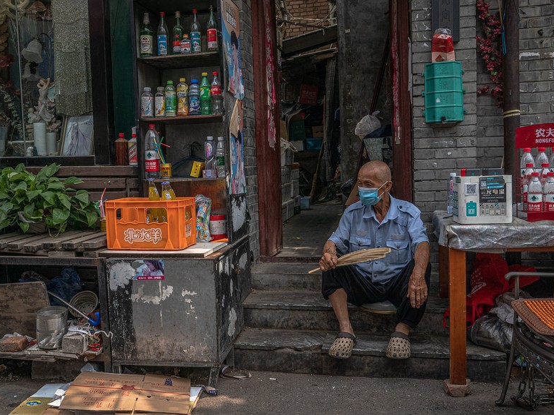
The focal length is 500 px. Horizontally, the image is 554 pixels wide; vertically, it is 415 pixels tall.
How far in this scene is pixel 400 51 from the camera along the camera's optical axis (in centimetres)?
462

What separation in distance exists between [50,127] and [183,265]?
8.13ft

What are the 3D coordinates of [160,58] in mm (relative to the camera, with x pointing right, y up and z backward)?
(-991, 1272, -4329)

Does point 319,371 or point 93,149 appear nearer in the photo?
point 319,371

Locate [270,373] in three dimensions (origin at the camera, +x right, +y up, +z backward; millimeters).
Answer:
(-48, -1321, -4017)

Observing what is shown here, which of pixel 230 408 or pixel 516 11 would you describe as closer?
pixel 230 408

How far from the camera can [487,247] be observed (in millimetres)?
3304

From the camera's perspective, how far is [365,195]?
12.6 ft

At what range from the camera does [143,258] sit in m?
3.75

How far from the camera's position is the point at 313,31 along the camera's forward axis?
470 inches

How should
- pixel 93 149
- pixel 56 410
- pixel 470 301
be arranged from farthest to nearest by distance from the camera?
pixel 93 149, pixel 470 301, pixel 56 410

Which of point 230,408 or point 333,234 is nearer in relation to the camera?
point 230,408

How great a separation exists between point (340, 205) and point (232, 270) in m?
7.13

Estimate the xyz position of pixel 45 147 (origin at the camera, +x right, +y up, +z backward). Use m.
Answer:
(-2.33, 0.60, -5.11)

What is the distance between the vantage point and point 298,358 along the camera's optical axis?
3.97 meters

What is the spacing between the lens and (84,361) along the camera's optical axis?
393 centimetres

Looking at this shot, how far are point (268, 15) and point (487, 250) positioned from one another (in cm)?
335

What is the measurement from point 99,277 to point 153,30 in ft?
7.32

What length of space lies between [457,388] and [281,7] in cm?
1085

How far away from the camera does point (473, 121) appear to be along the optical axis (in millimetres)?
4289

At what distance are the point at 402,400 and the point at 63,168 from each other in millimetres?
3448

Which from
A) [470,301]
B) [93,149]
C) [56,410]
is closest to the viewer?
[56,410]

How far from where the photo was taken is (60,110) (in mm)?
5048
